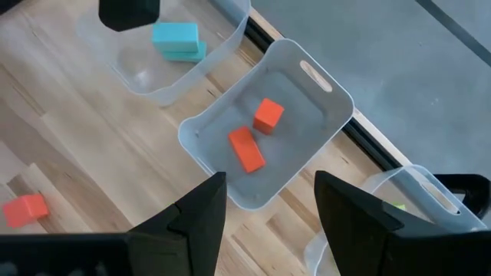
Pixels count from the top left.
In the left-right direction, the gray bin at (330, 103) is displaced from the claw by 10 centimeters to the right.
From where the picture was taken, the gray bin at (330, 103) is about 36 centimeters away.
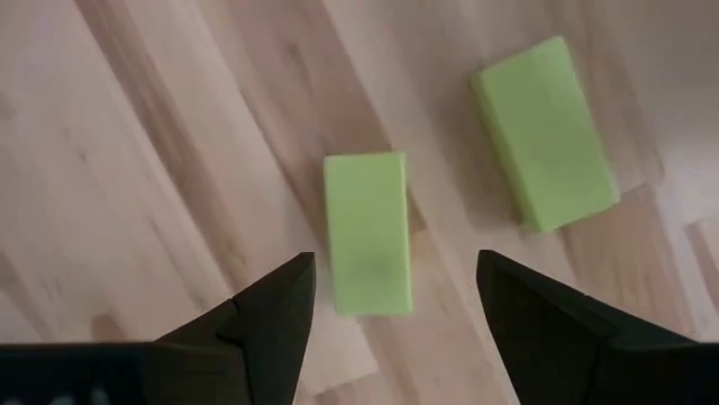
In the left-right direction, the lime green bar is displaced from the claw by 1 centimeter to the left.
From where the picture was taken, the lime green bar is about 14 centimeters away.
